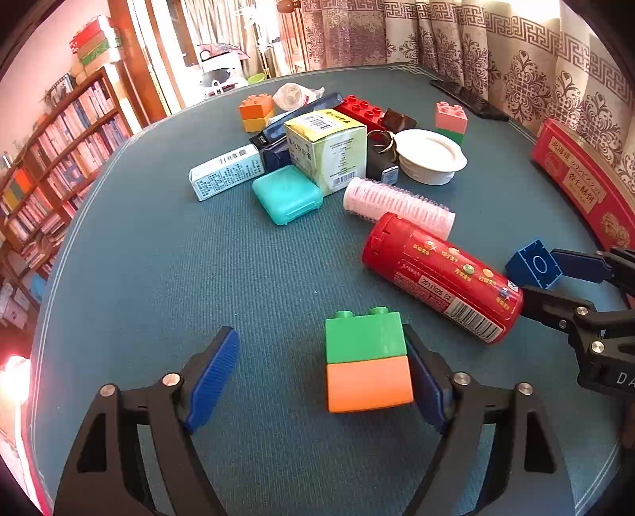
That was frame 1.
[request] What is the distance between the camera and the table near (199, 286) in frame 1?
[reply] around 15.2cm
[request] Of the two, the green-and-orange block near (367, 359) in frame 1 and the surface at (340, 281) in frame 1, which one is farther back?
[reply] the surface at (340, 281) in frame 1
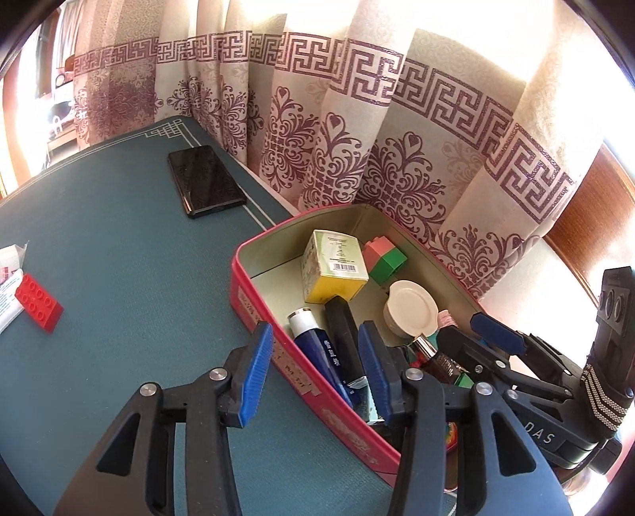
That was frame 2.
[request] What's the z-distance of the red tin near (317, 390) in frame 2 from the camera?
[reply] around 13.8cm
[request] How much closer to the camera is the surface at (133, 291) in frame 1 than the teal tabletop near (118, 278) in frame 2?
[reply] 2.6cm
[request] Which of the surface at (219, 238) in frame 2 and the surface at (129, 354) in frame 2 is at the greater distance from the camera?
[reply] the surface at (219, 238) in frame 2
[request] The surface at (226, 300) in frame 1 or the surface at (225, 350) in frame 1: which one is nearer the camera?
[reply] the surface at (225, 350) in frame 1
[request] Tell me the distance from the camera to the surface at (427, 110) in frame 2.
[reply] around 16.7cm
